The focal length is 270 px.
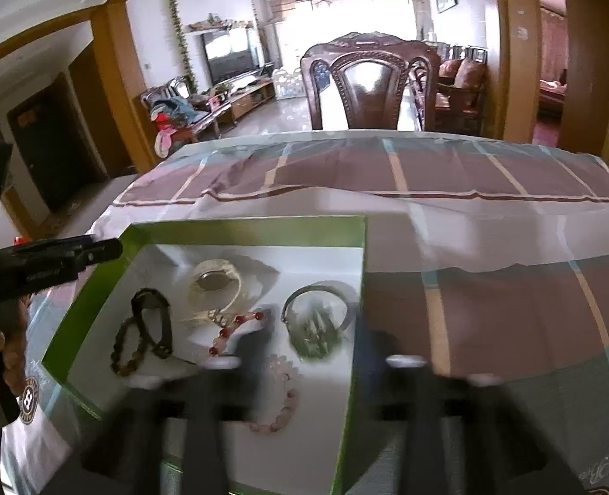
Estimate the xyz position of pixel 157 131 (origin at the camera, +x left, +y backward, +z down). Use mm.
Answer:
(1777, -2651, -1377)

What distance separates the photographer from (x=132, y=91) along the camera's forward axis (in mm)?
2195

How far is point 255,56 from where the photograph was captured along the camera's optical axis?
4237 millimetres

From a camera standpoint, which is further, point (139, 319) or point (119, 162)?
point (119, 162)

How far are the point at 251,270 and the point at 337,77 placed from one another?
76.0 cm

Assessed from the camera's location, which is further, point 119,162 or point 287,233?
point 119,162

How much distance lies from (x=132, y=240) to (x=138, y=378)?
0.16 m

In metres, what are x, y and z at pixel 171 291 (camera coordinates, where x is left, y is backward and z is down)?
(0.153, -0.280, 0.051)

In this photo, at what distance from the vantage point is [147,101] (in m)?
2.35

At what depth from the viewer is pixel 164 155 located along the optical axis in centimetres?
269.1

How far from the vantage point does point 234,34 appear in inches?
138.01

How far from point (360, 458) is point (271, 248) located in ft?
0.65

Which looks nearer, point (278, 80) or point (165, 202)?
point (165, 202)

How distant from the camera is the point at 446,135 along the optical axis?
1.553 feet

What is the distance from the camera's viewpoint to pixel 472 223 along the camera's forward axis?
10.76 inches

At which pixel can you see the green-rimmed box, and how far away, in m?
(248, 226), 0.250 m

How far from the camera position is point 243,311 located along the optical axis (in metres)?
0.24

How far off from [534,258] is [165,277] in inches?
17.30
